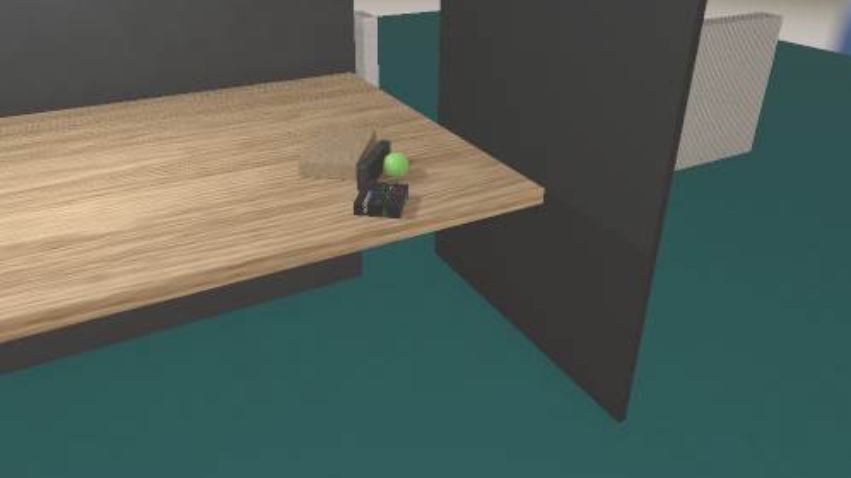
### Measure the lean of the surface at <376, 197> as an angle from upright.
88°.

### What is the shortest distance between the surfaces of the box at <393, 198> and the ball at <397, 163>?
5 cm.

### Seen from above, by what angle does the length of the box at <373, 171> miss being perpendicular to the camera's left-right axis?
14°.

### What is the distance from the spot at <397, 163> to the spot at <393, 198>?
12 cm.

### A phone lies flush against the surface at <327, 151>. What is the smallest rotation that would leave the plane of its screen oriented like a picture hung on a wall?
90°.

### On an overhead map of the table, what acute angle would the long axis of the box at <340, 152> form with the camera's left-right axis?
83°.

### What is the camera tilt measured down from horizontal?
30°.

